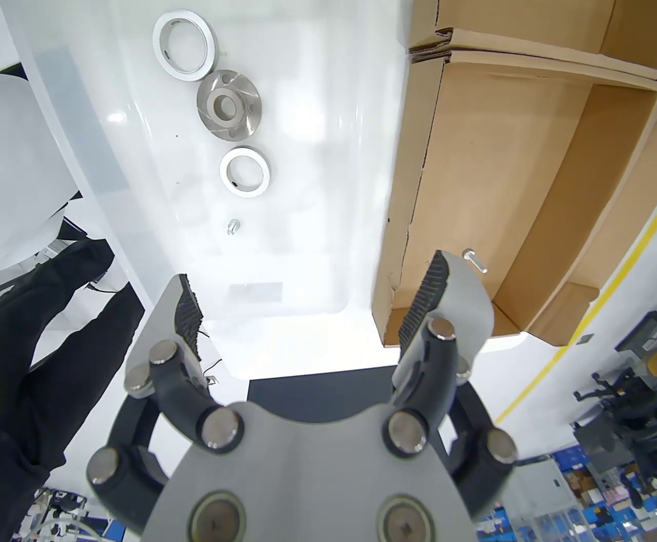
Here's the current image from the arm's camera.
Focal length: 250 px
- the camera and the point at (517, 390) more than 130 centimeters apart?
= Yes.
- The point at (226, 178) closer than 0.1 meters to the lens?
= No.
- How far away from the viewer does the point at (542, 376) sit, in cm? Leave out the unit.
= 218.4
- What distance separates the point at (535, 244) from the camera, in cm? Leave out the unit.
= 31.3
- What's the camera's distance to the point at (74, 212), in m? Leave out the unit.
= 0.597
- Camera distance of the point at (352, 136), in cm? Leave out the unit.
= 24.4
